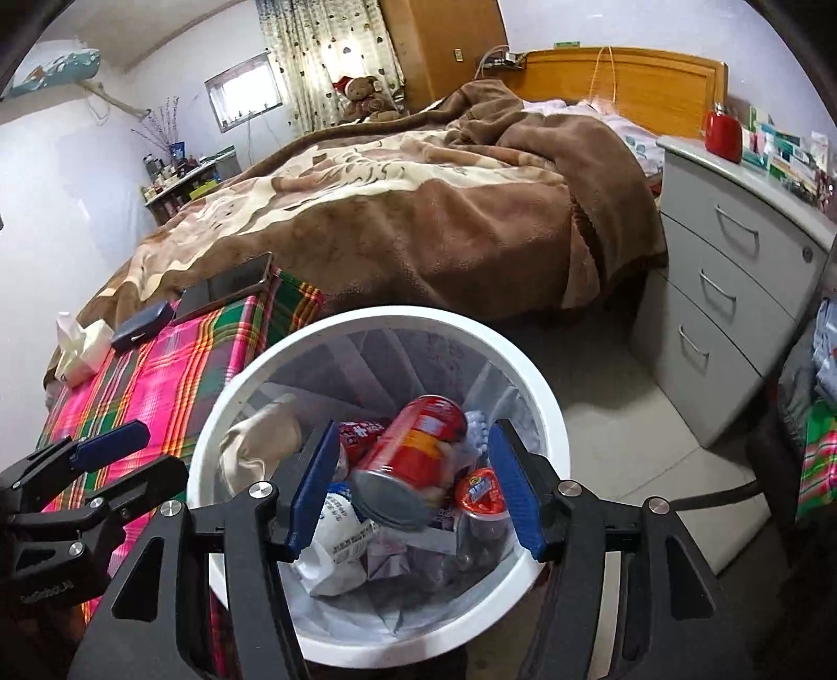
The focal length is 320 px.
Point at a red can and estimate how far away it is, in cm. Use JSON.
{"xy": [399, 485], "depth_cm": 16.3}
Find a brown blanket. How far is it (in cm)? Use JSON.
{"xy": [475, 206], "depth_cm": 52.8}
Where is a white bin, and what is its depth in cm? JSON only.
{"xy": [414, 350], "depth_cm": 25.8}
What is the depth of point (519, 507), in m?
0.080
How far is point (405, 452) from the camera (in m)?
0.177
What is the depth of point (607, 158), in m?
0.442
